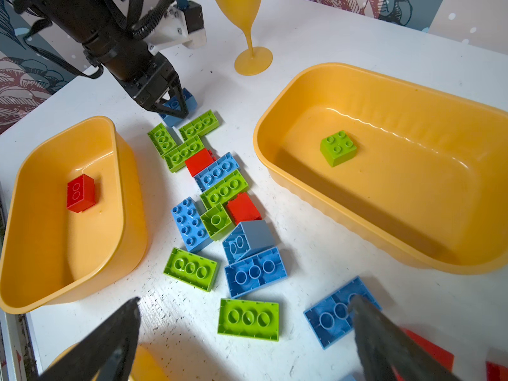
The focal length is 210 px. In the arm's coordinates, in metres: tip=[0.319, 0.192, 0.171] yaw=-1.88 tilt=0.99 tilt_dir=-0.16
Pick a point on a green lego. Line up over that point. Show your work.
Green lego: pixel (246, 318)
Where the gripper would land: (276, 311)
Gap right in the image ≈ -0.032 m
Gap up in the image ≈ -0.006 m
Image right, in the arm's axes = (cos(yaw), sin(yaw)) = (cos(-1.88), sin(-1.88)) = (-0.304, -0.953)
Image up, in the arm's axes = (-sin(yaw), cos(yaw)) = (0.953, -0.304)
Move = gap right * image right + gap up * image up = -0.032 * (-0.304, -0.953) + (-0.006) * (0.953, -0.304) = (0.004, 0.032) m
Goal = tip + move = (0.319, 0.192) + (0.004, 0.032) = (0.323, 0.224) m
Length of the move = sqrt(0.004^2 + 0.032^2) = 0.032 m
Lined up before moving (within 0.02 m)? 0.032 >= 0.02, so no
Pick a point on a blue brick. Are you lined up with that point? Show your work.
Blue brick: pixel (257, 271)
Where the gripper would land: (276, 311)
Gap right in the image ≈ -0.018 m
Gap up in the image ≈ 0.036 m
Image right, in the arm's axes = (cos(yaw), sin(yaw)) = (cos(-1.88), sin(-1.88)) = (-0.304, -0.953)
Image up, in the arm's axes = (-sin(yaw), cos(yaw)) = (0.953, -0.304)
Move = gap right * image right + gap up * image up = -0.018 * (-0.304, -0.953) + 0.036 * (0.953, -0.304) = (0.040, 0.006) m
Goal = tip + move = (0.319, 0.192) + (0.040, 0.006) = (0.359, 0.198) m
Length of the move = sqrt(0.040^2 + 0.006^2) = 0.040 m
Lined up (within 0.02 m)? 0.040 >= 0.02, so no
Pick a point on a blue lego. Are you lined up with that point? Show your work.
Blue lego: pixel (249, 240)
Where the gripper would land: (276, 311)
Gap right in the image ≈ -0.022 m
Gap up in the image ≈ 0.062 m
Image right, in the arm's axes = (cos(yaw), sin(yaw)) = (cos(-1.88), sin(-1.88)) = (-0.304, -0.953)
Image up, in the arm's axes = (-sin(yaw), cos(yaw)) = (0.953, -0.304)
Move = gap right * image right + gap up * image up = -0.022 * (-0.304, -0.953) + 0.062 * (0.953, -0.304) = (0.066, 0.002) m
Goal = tip + move = (0.319, 0.192) + (0.066, 0.002) = (0.385, 0.194) m
Length of the move = sqrt(0.066^2 + 0.002^2) = 0.066 m
Lined up (within 0.02 m)? 0.066 >= 0.02, so no
